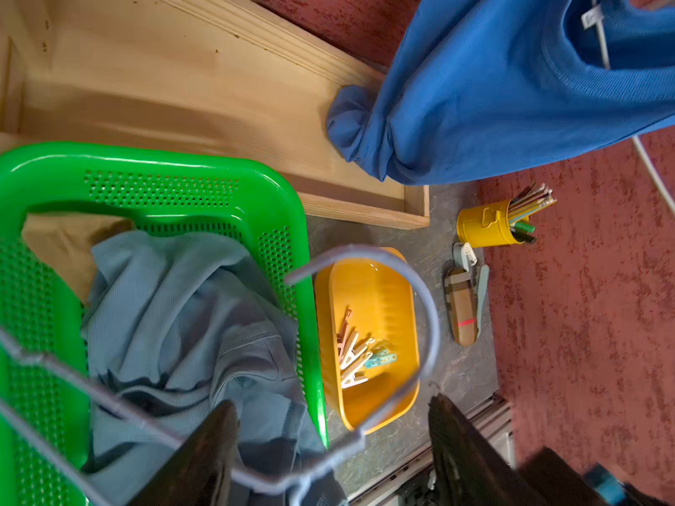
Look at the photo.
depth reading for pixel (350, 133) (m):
0.459
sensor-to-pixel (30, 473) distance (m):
0.212
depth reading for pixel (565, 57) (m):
0.261
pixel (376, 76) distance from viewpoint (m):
0.488
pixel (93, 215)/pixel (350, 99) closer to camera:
pixel (93, 215)
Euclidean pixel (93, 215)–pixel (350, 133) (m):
0.350
